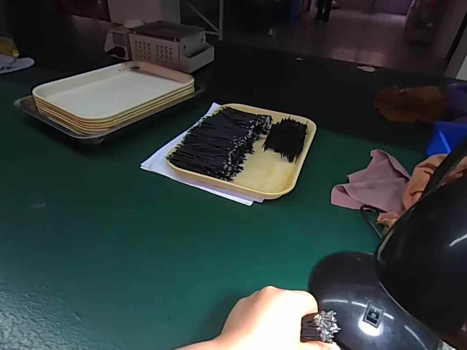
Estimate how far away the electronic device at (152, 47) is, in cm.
93.9
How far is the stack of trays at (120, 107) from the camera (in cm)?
68.4
